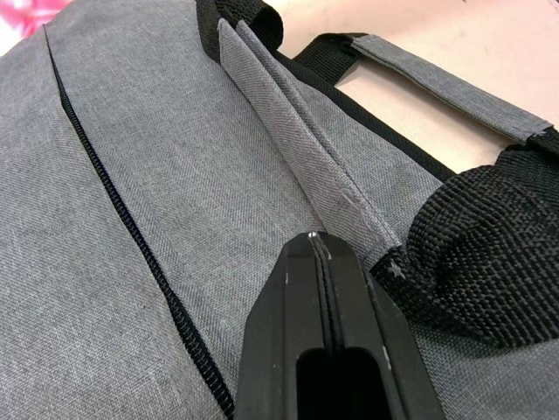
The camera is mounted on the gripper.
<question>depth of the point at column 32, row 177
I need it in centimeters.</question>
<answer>About 11.8 centimeters from the camera.</answer>
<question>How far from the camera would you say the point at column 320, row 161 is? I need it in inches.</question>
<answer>It's 3.7 inches away.</answer>
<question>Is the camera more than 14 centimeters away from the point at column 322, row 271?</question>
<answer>No.</answer>
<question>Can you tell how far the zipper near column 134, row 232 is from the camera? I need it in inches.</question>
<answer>4.1 inches.</answer>
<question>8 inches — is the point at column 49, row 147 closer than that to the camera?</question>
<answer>Yes.</answer>
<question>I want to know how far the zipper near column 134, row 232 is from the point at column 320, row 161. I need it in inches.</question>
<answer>Around 2.3 inches, point to point.</answer>
